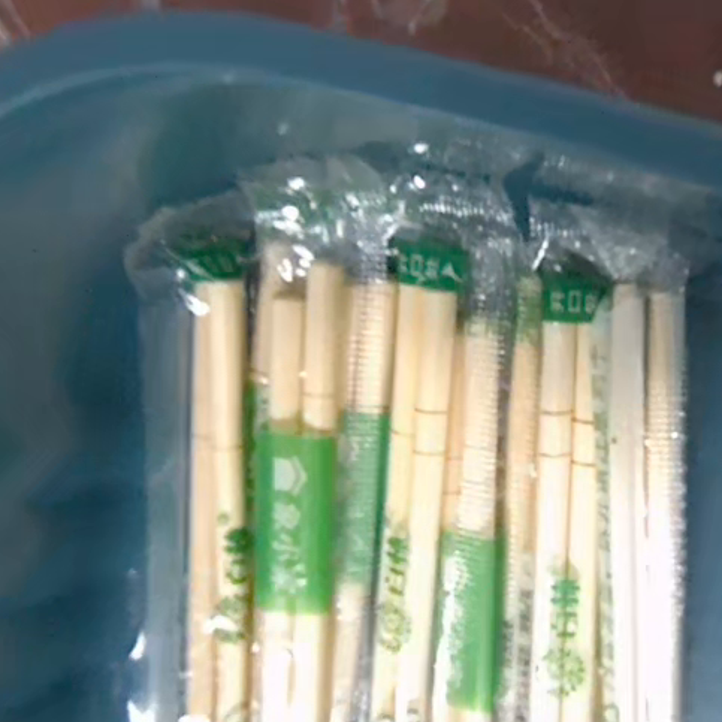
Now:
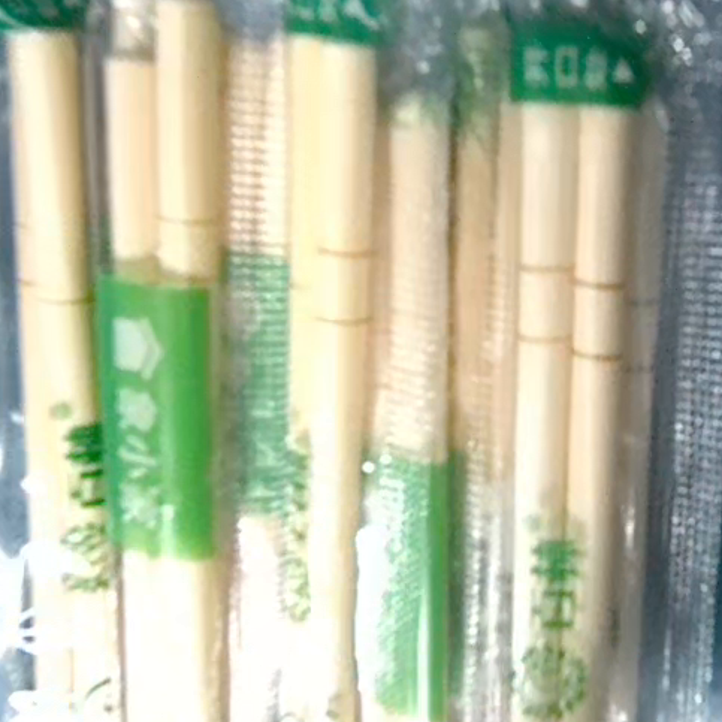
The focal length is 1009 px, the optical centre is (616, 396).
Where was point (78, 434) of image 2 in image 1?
[232, 535]
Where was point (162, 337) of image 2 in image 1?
[306, 468]
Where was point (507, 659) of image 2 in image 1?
[533, 663]
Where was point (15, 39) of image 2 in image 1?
[208, 286]
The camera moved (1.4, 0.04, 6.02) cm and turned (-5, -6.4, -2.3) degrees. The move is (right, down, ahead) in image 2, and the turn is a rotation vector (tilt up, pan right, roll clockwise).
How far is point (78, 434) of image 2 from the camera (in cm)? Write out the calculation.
Match in image 1: (232, 535)
Lens distortion: small, but non-square pixels can throw off triangulation
Depth by eye ≈ 10.5 cm
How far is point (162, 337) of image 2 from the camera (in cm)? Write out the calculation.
Match in image 1: (306, 468)
Lens distortion: small
Corrected for the turn = (306, 468) rotated by (5, 6.4, 2.3) degrees = (425, 369)
Shift in x = 425 − 162 = 263 px
Pixels from centre = 425 − 616 = -191 px
Depth = (focal length × move right − pixels from centre × move ahead) ÷ shift = (1009 × 1.4 − (-191) × 6.02) ÷ 263 = (1412.6 − (-1149.82)) ÷ 263 = 2562.42 ÷ 263 = 9.7 cm
